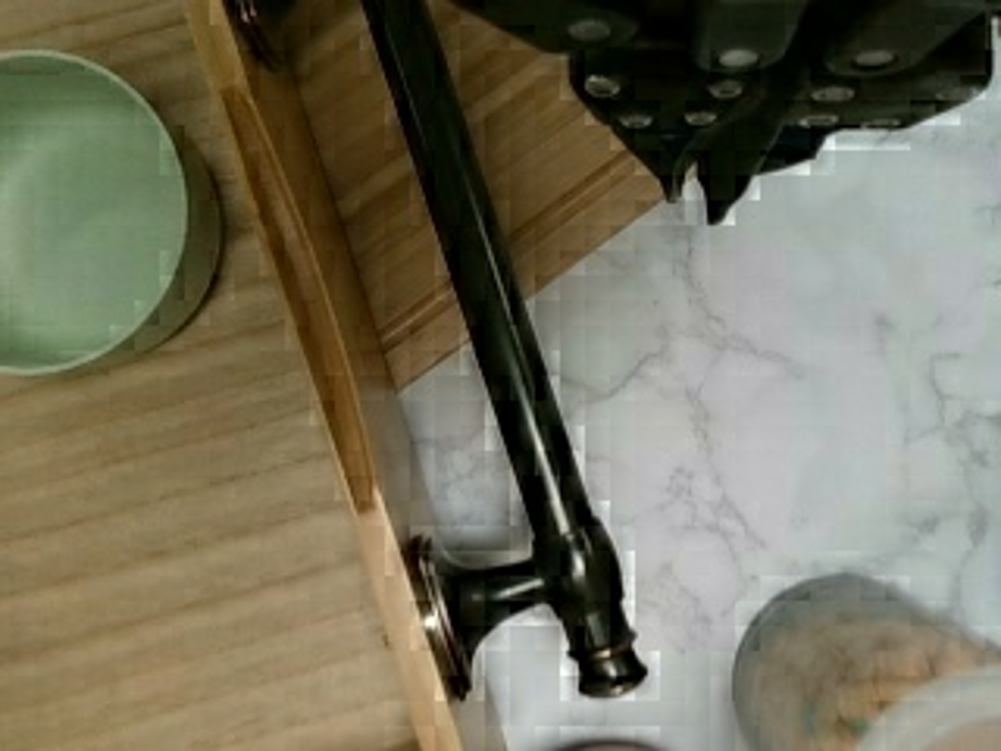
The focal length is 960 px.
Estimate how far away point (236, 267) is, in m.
0.384
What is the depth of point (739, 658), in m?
0.402
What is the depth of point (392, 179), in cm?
39.9
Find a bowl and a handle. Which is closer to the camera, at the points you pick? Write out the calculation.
Bowl: pixel (29, 214), depth ≈ 38.4 cm
Handle: pixel (492, 330), depth ≈ 32.2 cm
Compare the depths: 32.2 < 38.4
Closer: handle
